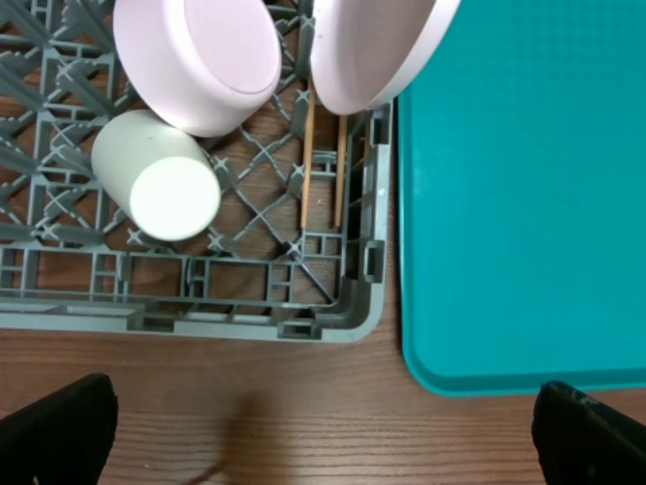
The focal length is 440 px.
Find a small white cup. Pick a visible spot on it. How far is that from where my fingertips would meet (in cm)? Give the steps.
Where the fingertips would meet: pixel (322, 398), depth ~ 9.5 cm
Small white cup: pixel (151, 166), depth ~ 25.6 cm
Ahead = object depth - fingertip depth = 25.6 - 9.5 = 16.1 cm
Right of the fingertips ~ -10.2 cm
Down from the fingertips ~ -7.9 cm
Straight-line distance = sqrt(ahead**2 + right**2 + down**2) = sqrt(16.1**2 + (-10.2)**2 + (-7.9)**2) = 20.6 cm
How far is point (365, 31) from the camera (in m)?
0.330
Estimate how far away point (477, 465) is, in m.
0.409
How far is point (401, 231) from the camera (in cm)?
39.8
